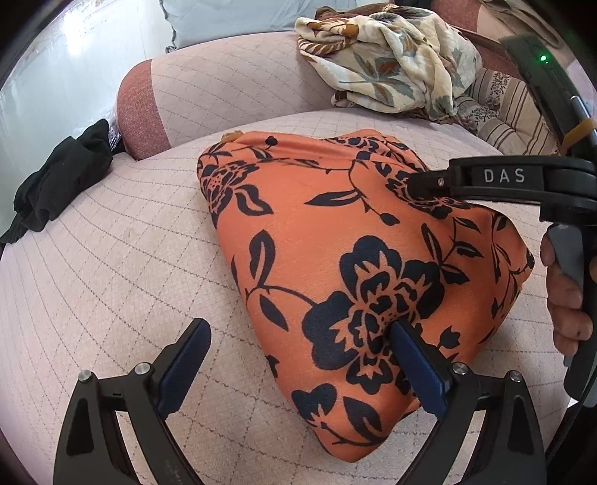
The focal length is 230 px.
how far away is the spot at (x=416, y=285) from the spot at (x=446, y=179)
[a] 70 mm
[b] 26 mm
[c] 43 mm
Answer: a
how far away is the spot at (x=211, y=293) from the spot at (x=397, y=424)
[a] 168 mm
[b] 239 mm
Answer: a
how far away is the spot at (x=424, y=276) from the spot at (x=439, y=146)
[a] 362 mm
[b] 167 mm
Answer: a
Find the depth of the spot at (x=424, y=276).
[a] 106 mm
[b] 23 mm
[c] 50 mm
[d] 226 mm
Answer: a
